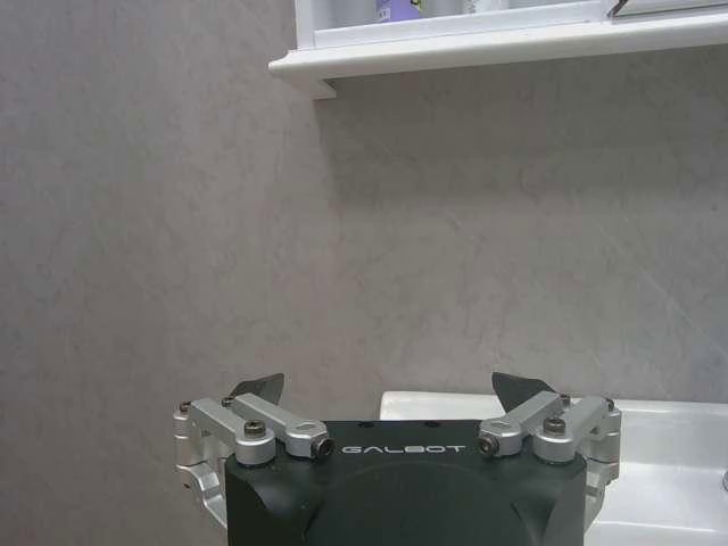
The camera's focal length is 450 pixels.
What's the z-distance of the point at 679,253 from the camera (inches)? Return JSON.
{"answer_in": 18.7}

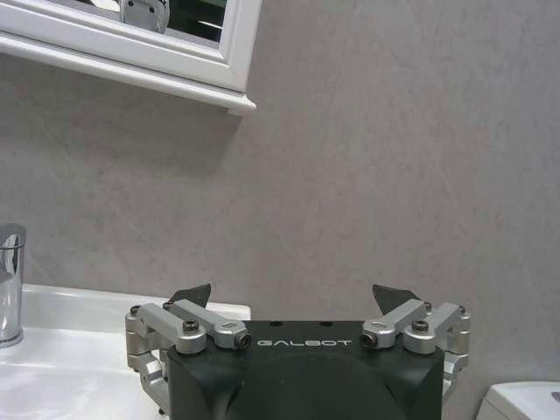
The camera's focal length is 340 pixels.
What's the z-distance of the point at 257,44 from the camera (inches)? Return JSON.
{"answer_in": 22.8}

